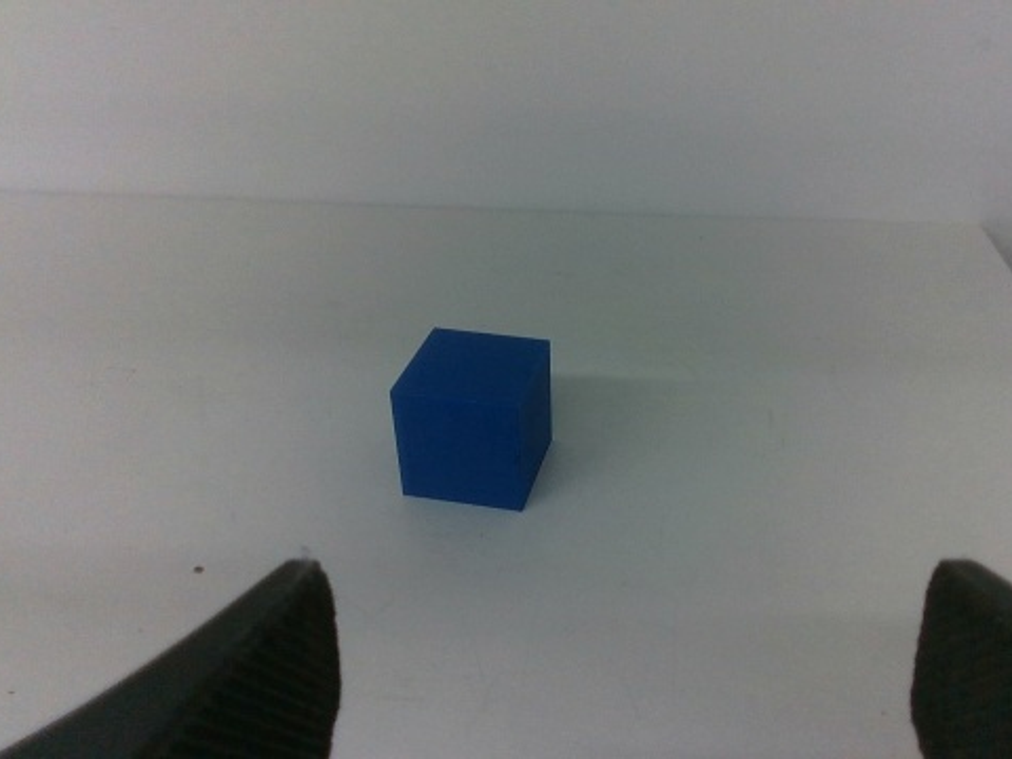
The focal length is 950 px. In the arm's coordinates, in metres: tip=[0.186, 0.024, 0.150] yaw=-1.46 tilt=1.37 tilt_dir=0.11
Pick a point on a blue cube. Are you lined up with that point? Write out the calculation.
Blue cube: at (471, 418)
Going straight down, the gripper lands: below the picture
Gap right in the picture: about -0.044 m
Gap up in the picture: about 0.209 m
Picture right, in the arm's axes = (cos(yaw), sin(yaw)) = (cos(-1.46), sin(-1.46)) = (0.111, -0.994)
Picture up, in the arm's axes = (-sin(yaw), cos(yaw)) = (0.994, 0.111)
Move = gap right * picture right + gap up * picture up = -0.044 * (0.111, -0.994) + 0.209 * (0.994, 0.111) = (0.203, 0.067) m
New position = tip + move = (0.186, 0.024) + (0.203, 0.067) = (0.389, 0.091) m
Distance to move = sqrt(0.203^2 + 0.067^2) = 0.214 m
Lined up (within 0.02 m)? 0.214 >= 0.02, so no
